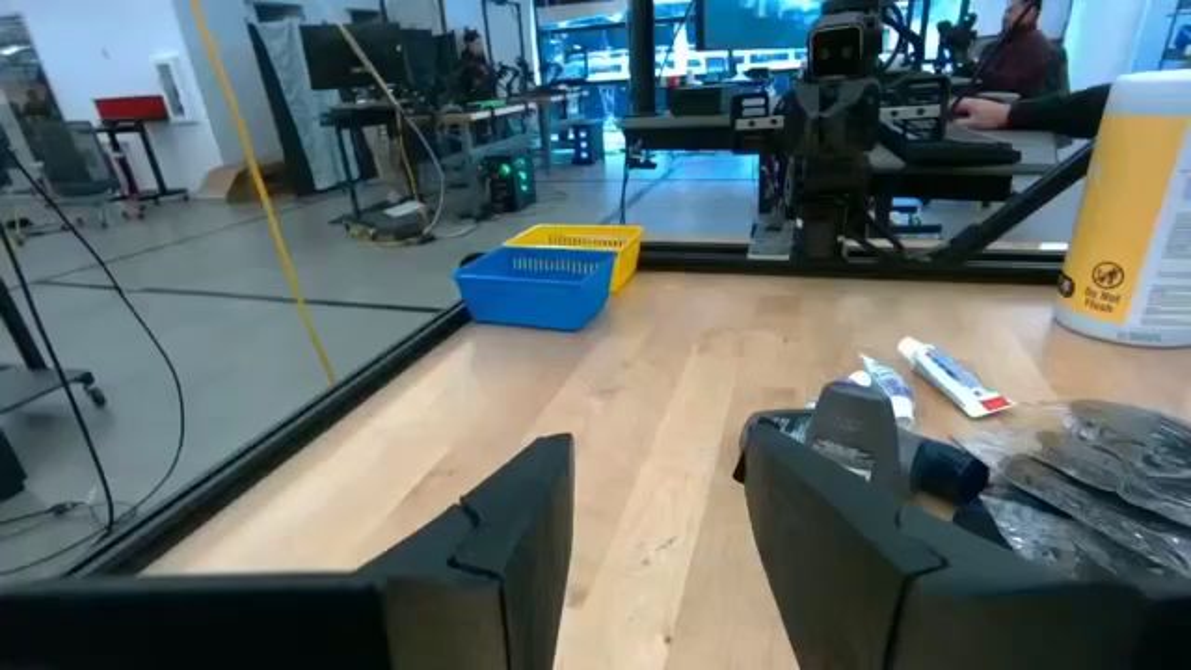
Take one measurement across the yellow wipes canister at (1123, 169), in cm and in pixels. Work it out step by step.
True span ≈ 21.4 cm
Opposite edges: (1123, 77), (1123, 341)
Span in pixels = 341 − 77 = 264 px
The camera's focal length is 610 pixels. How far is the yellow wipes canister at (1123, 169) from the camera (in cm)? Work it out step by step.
Depth = focal length × true span / span in pixels = 610 × 21.4 / 264 = 49.4 cm
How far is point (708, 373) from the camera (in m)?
0.52
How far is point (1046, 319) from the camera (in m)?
0.57
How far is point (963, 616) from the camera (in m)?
0.05
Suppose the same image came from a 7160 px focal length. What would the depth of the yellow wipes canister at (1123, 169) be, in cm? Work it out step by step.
Depth = focal length × true span / span in pixels = 7160 × 21.4 / 264 = 580.4 cm
